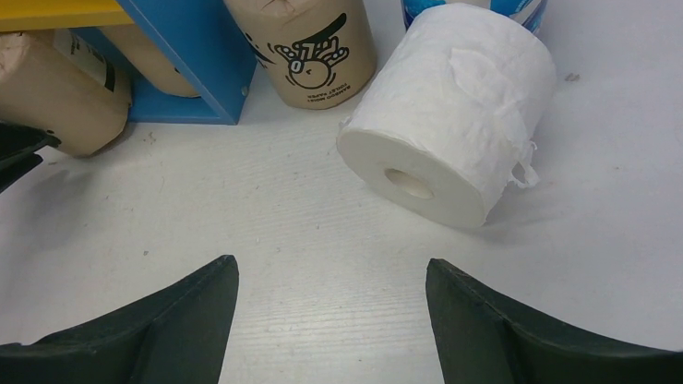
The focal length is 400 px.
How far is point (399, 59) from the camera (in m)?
0.245
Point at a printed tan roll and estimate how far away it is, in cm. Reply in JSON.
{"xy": [307, 31], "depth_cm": 28.8}
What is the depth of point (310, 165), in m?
0.355
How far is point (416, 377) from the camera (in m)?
0.273
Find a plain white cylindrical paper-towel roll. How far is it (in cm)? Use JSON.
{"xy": [437, 129], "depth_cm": 21.5}
